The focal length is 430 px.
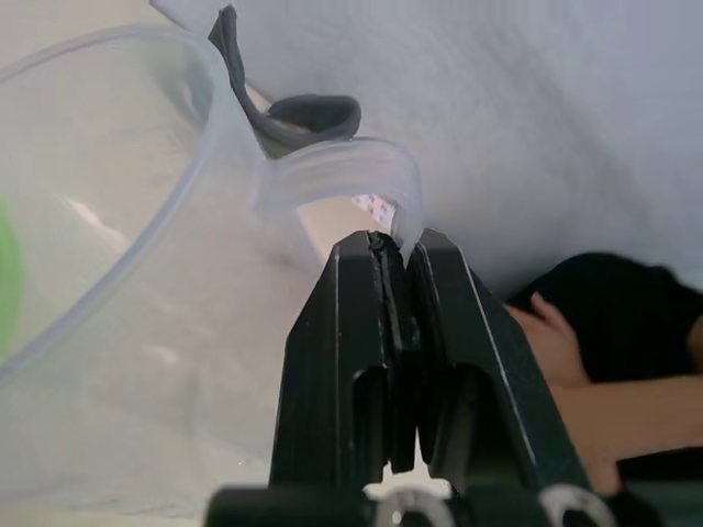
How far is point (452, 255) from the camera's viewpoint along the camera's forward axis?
0.236 ft

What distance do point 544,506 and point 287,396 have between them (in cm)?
3.5

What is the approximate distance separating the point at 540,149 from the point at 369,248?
24.30 inches

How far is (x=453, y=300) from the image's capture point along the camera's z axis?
64mm

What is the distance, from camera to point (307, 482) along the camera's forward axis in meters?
0.057

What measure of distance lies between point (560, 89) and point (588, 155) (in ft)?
0.382

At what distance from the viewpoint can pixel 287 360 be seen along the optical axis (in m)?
0.061

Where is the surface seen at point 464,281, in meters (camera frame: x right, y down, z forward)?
(0.017, 0.003, 0.067)

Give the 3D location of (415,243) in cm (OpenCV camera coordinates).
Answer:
(1.1, -0.3, 7.6)

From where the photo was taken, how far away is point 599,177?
2.086ft

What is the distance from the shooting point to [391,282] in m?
0.070

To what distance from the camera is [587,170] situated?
0.629m

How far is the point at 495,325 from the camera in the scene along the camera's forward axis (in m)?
0.062

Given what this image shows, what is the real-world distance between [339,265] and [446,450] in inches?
1.27

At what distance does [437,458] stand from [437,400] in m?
0.011

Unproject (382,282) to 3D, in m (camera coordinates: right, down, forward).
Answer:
(0.005, 0.004, 0.070)

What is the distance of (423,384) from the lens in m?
0.062
